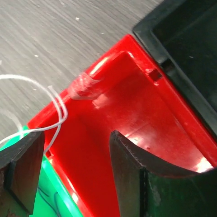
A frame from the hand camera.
How far are the fingers' ends from the black bin @ <216, 59>?
=> 0.142 m
